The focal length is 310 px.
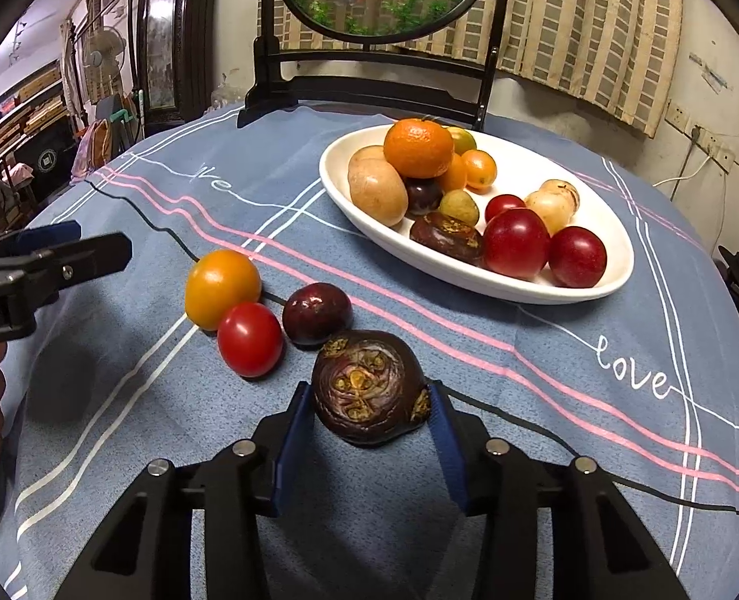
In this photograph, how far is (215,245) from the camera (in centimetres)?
18.6

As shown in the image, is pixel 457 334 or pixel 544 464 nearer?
pixel 544 464

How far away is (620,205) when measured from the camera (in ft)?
0.85

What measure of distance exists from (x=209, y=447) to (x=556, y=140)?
580 millimetres

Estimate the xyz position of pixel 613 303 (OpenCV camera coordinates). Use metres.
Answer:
(0.171, 0.001, 0.165)

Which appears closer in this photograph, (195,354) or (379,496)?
(379,496)

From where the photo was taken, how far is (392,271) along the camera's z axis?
17.8 centimetres

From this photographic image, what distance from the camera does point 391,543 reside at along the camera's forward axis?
84 mm

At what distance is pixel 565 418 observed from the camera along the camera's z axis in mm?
116

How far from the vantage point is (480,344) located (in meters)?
0.14

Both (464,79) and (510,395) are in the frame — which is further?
(464,79)

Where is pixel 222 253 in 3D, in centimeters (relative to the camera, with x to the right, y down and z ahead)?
(-7.3, -2.3, 13.9)

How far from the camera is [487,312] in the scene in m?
0.16

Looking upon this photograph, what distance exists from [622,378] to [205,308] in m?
0.23

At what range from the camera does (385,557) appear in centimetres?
8.1

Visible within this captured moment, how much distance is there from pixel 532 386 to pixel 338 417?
0.09 m

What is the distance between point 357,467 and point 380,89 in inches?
17.50
